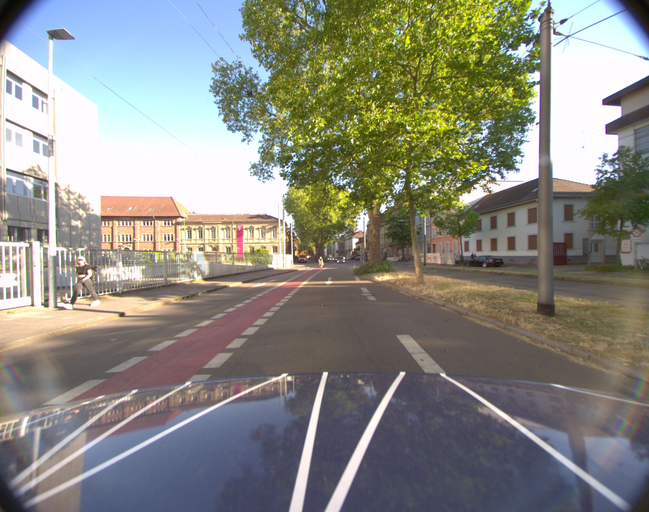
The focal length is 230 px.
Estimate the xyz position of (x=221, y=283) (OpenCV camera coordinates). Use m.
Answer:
(-6.80, 1.64, 14.89)

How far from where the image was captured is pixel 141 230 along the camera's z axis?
52583mm

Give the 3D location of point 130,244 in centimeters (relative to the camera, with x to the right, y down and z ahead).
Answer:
(-4489, -324, 5234)

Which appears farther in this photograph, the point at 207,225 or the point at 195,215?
the point at 195,215

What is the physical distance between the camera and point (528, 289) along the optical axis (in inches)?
424

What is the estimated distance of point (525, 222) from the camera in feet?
93.8

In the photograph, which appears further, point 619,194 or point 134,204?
point 134,204

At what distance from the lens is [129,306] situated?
8132 mm

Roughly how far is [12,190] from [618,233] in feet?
189

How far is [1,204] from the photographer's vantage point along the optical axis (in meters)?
20.5

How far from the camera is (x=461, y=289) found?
8.71 metres

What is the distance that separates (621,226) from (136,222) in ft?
247

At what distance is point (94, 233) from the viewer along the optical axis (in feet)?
96.8

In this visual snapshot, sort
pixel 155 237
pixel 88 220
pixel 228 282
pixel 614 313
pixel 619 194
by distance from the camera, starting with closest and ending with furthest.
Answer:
pixel 614 313 → pixel 228 282 → pixel 619 194 → pixel 88 220 → pixel 155 237

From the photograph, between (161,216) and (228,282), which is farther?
(161,216)

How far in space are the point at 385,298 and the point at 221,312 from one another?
576 centimetres

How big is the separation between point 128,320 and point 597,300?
15.7 metres

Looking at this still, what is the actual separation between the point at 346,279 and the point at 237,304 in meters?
8.99

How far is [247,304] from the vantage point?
27.7 feet

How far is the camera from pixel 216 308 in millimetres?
8004

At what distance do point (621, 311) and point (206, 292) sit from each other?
576 inches

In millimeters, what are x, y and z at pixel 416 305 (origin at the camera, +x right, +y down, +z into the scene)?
(2946, 1515, 7403)

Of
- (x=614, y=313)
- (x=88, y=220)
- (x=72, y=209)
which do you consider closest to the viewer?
(x=614, y=313)
